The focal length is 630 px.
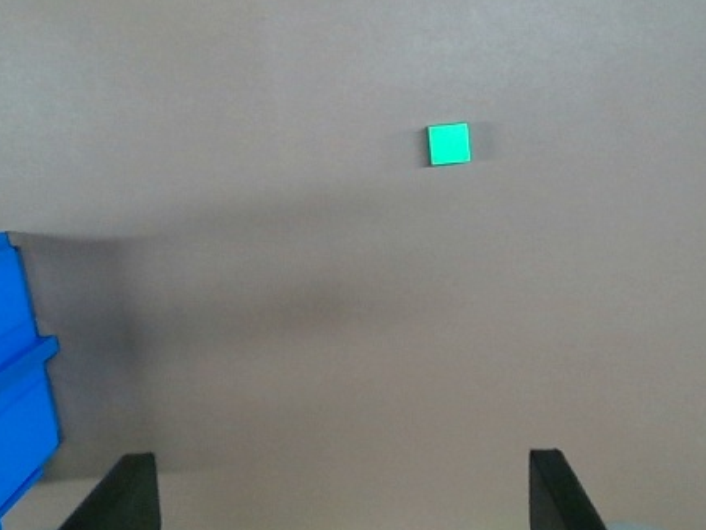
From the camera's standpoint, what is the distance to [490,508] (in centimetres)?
70.1

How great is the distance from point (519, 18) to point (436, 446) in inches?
17.57

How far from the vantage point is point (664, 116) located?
578 mm

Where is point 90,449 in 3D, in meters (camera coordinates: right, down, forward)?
(-0.291, 0.204, 0.723)

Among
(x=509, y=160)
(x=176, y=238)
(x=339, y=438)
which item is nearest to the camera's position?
(x=509, y=160)

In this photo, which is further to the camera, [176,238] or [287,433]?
[287,433]

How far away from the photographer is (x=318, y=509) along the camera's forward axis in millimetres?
719

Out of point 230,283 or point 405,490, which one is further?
point 405,490

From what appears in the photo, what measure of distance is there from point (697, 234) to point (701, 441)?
22.8 centimetres

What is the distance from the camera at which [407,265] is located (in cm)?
63.8

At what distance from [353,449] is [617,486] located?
29.0cm

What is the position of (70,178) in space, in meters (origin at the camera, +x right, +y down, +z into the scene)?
(-0.283, -0.088, 0.643)

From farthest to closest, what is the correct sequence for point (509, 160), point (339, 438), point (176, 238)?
point (339, 438) → point (176, 238) → point (509, 160)

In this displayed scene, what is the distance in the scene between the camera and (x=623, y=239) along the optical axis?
24.09 inches

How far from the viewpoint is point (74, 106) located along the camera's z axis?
624 millimetres

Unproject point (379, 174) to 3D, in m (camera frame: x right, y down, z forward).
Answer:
(0.027, -0.089, 0.616)

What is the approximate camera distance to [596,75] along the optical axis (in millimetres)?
574

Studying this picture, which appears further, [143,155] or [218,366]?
[218,366]

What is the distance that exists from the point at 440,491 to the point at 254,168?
40.3 cm

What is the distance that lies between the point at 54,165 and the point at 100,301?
0.483 feet

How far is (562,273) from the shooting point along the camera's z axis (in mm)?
626

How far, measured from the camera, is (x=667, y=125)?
58.0cm

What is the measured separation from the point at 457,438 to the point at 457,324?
0.130 m
